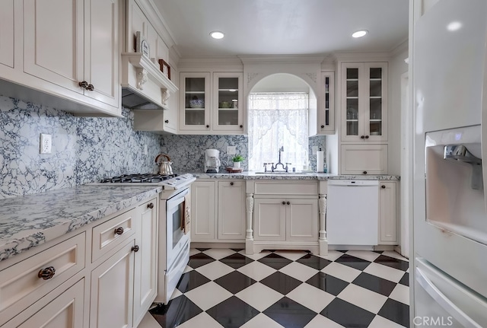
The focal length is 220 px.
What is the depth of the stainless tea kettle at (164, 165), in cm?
220.1
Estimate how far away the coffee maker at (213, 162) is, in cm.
288.7
